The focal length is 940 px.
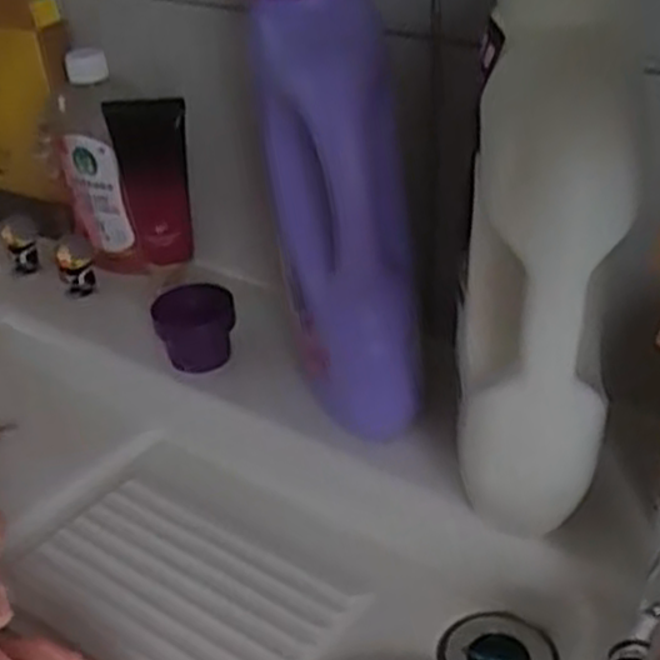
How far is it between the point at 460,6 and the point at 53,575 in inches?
16.16

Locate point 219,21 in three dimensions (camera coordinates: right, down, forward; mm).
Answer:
(-72, -197, 641)

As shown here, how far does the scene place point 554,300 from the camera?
41.8cm

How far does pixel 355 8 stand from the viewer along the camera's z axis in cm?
49.1

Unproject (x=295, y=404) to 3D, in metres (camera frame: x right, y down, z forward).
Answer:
(-0.023, 0.051, 0.637)

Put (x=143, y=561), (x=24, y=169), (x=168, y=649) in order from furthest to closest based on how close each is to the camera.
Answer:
(x=24, y=169) > (x=143, y=561) > (x=168, y=649)

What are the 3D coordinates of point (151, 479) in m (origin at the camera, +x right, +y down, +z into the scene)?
(-0.124, 0.104, 0.647)

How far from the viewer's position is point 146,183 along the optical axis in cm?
71.8

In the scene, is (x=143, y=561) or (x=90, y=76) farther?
(x=90, y=76)

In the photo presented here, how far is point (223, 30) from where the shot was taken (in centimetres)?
63.8

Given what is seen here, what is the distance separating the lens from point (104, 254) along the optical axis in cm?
78.2

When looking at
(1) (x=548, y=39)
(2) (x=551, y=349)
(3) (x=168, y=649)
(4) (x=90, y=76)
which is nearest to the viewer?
(1) (x=548, y=39)

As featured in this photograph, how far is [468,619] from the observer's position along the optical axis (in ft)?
1.757

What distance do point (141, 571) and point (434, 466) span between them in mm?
192

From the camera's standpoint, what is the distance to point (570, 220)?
39.9 cm

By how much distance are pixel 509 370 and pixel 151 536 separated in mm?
272

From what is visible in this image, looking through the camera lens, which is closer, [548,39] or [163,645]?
[548,39]

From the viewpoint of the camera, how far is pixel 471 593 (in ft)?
1.774

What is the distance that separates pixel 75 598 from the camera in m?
0.540

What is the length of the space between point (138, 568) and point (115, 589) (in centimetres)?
2.4

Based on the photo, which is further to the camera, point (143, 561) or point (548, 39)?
point (143, 561)

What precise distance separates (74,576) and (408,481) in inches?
8.43

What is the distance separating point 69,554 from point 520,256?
339 mm
